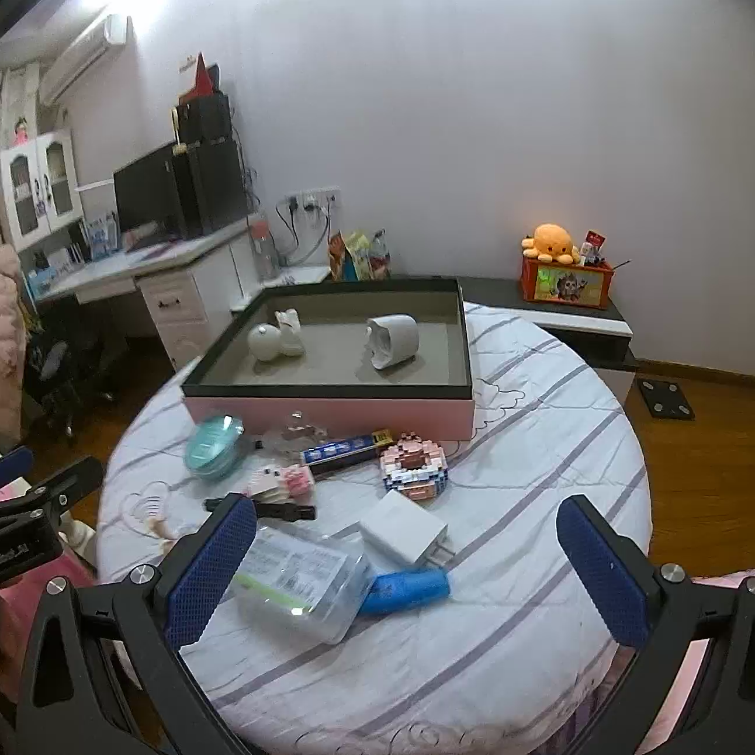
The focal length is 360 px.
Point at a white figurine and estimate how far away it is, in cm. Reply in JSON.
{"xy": [292, 347], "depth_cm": 41.8}
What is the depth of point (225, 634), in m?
0.182
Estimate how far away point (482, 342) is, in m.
0.436
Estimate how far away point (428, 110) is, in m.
1.022
